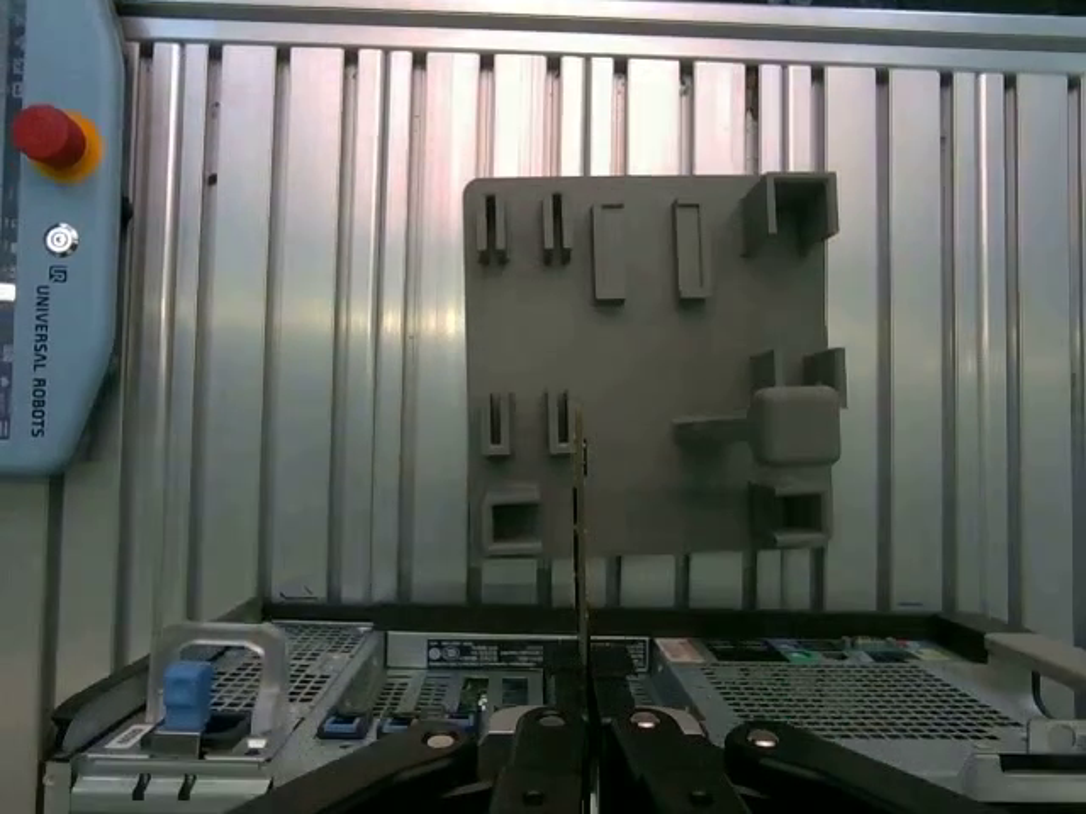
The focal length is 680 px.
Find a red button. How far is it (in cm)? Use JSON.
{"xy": [50, 138], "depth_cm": 33.2}
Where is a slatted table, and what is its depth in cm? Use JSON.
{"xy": [307, 340], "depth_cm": 38.4}
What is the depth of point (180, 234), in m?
0.384
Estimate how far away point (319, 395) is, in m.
0.383
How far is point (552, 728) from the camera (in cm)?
11.1
